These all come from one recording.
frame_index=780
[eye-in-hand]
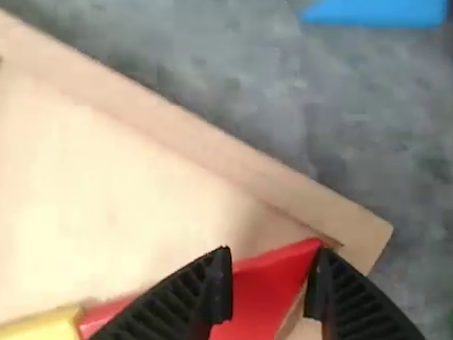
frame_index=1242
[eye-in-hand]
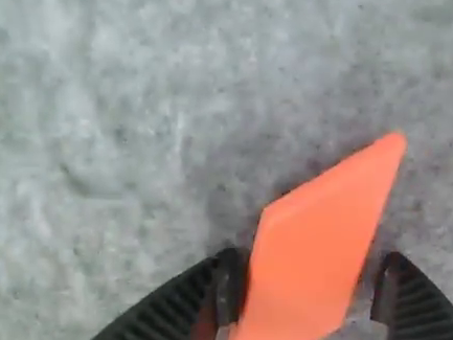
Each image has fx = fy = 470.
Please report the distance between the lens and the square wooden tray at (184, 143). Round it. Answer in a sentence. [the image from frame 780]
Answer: From where the picture was taken, the square wooden tray at (184, 143) is about 13 centimetres away.
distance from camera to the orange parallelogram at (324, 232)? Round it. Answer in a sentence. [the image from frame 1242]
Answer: The photo places the orange parallelogram at (324, 232) at a depth of 12 centimetres.
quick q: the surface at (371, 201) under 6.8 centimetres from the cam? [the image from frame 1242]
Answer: no
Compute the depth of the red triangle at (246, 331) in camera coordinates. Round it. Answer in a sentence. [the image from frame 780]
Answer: In camera coordinates, the red triangle at (246, 331) has a depth of 14 centimetres.
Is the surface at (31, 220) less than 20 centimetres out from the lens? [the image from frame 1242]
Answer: yes
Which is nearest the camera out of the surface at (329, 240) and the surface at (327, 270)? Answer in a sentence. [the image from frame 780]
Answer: Of the surface at (329, 240) and the surface at (327, 270), the camera is closer to the surface at (327, 270).
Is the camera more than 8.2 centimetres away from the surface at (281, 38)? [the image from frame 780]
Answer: yes
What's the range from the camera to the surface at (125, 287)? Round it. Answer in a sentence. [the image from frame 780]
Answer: From the lens, the surface at (125, 287) is about 14 centimetres away.
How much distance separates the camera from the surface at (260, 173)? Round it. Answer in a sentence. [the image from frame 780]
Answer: Relative to the camera, the surface at (260, 173) sits at a depth of 13 centimetres.
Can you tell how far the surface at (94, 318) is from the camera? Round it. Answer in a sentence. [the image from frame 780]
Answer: The distance between the lens and the surface at (94, 318) is 14 centimetres.
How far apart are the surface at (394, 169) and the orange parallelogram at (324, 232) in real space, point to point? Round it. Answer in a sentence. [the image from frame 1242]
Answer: A string stretched from the surface at (394, 169) to the orange parallelogram at (324, 232) would measure 2 centimetres.
